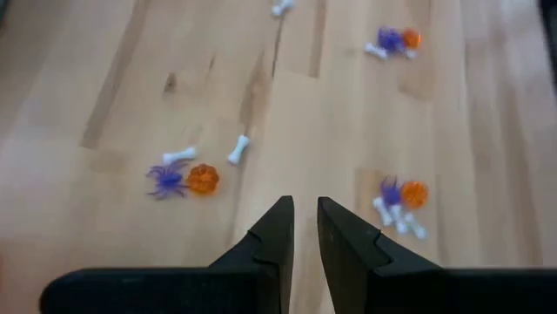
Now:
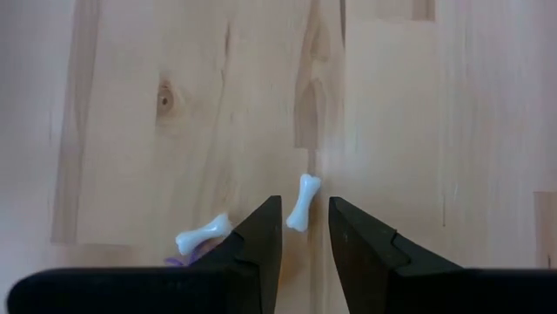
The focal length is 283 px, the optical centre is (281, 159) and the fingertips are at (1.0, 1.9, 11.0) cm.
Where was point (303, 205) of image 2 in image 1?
[239, 150]
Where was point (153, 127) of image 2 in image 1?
[160, 96]
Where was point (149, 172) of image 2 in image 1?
[153, 117]
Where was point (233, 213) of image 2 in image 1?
[198, 148]
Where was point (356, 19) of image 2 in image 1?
[280, 70]
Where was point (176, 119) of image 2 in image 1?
[175, 94]
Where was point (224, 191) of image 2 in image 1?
[195, 136]
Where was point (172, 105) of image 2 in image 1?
[174, 87]
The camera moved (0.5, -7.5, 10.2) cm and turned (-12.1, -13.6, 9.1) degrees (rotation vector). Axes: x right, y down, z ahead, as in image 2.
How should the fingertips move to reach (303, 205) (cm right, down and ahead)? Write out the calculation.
Same point in image 1: (239, 150)
Lens distortion: small
Without the rotation = (239, 150) rotated by (12.1, 13.6, -9.1) degrees = (301, 91)
Shift in y = 91 - 205 = -114 px
Pixels from centre = 91 - 159 = -68 px
Depth = (focal length · move down - pixels from centre · move ahead) / shift = (283 · (-7.5) - (-68) · 10.2) / (-114) = (-2122.5 - (-693.6)) / (-114) = -1428.9 / (-114) = 12.5 cm
Right of the camera = (x - centre x) · depth / focal length = (303 - 281) · 12.5 / 283 = 1.0 cm
Down from the camera = (y - centre y) · depth / focal length = (205 - 159) · 12.5 / 283 = 2.0 cm
Offset = (right, down, depth) - fingertips = (1.0, 2.0, 12.5) - (1.0, 1.9, 11.0) = (0.0, 0.1, 1.5) cm
Would the fingertips close on that exact spot? maybe
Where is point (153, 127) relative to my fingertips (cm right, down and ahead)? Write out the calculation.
Same point in image 1: (160, 96)
Lens distortion: small
Without the rotation = (160, 96) rotated by (12.1, 13.6, -9.1) degrees = (216, 52)
Shift in y = 52 - 127 = -75 px
Pixels from centre = 52 - 159 = -107 px
Depth = (focal length · move down - pixels from centre · move ahead) / shift = (283 · (-7.5) - (-107) · 10.2) / (-75) = (-2122.5 - (-1091.4)) / (-75) = -1031.1 / (-75) = 13.7 cm
Right of the camera = (x - centre x) · depth / focal length = (153 - 281) · 13.7 / 283 = -6.2 cm
Down from the camera = (y - centre y) · depth / focal length = (127 - 159) · 13.7 / 283 = -1.5 cm
Offset = (right, down, depth) - fingertips = (-6.2, -1.5, 13.7) - (1.0, 1.9, 11.0) = (-7.2, -3.4, 2.7) cm
Would the fingertips close on that exact spot? no
